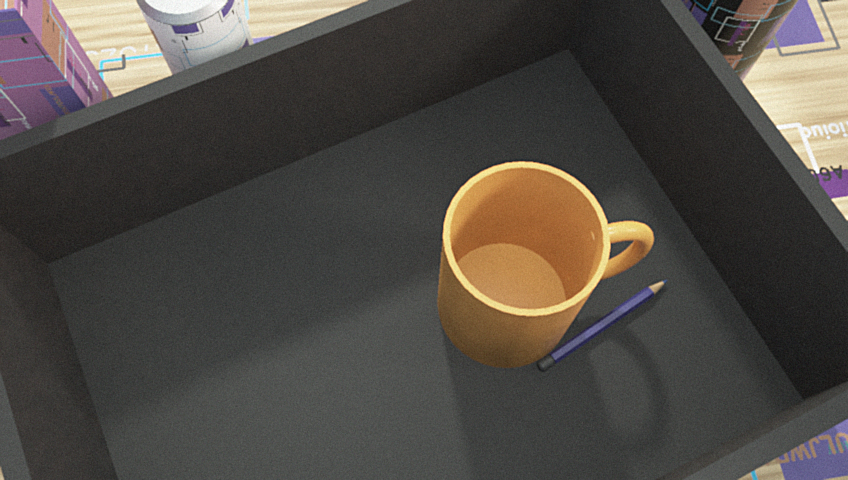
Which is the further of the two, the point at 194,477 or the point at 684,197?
the point at 684,197

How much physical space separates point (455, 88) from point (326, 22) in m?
0.135

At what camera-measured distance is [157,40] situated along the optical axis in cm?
43.5

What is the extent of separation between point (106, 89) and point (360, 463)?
0.893 ft

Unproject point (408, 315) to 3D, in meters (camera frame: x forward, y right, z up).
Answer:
(0.483, -0.010, -0.047)

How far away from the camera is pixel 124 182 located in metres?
0.455

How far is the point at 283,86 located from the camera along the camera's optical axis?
44.5 cm

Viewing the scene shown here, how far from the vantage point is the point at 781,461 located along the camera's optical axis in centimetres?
45.5

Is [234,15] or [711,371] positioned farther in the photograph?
[711,371]

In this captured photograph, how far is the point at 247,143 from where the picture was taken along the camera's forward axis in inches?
18.84

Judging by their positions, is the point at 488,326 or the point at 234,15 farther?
the point at 234,15

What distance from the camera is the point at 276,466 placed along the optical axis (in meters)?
0.448

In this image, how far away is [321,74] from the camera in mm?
452

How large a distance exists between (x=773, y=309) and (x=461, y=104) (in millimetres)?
239

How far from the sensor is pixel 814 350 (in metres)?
0.435

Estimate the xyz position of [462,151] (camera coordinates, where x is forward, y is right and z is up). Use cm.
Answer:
(52.8, 2.6, 6.0)

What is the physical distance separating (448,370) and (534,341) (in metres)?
0.072
